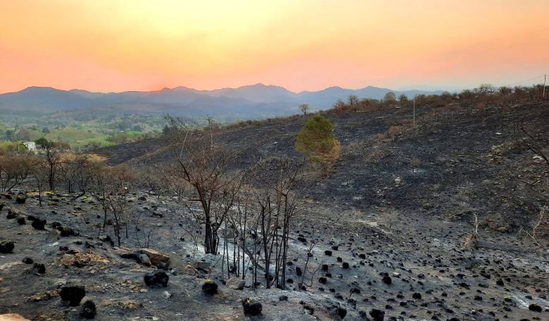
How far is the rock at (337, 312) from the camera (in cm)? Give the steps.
Edges: (328, 311), (347, 311)
Physical size ≈ 36.7 cm
Size in the image = 347 − 328 = 19 px
Focal length ≈ 310 px
Depth = focal length × physical size / size in the image = 310 × 36.7 / 19 = 598.8 cm
